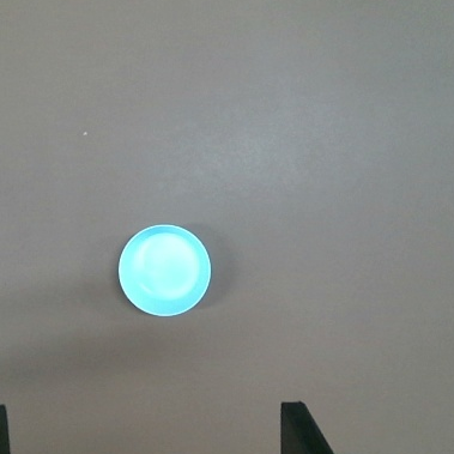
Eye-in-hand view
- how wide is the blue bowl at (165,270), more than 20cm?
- no
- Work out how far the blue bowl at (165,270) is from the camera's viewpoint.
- From the viewpoint of this photo, the blue bowl at (165,270) is 64.4cm away.
